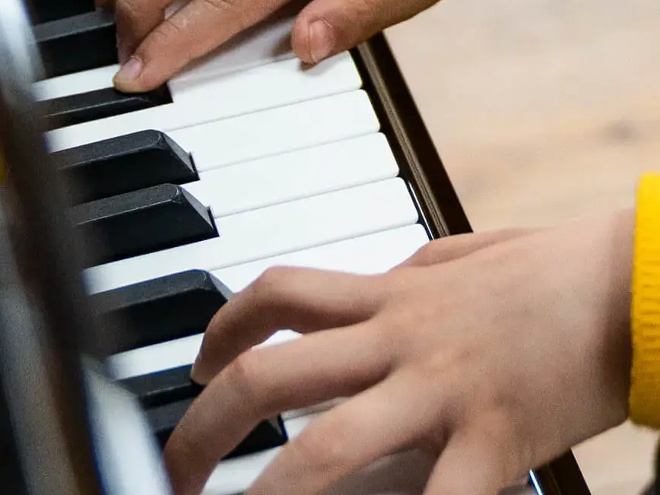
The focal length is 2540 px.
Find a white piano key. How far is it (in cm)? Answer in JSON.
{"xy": [270, 233], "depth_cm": 99.9}
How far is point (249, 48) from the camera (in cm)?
108.8
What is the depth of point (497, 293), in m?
0.880
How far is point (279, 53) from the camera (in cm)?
108.4
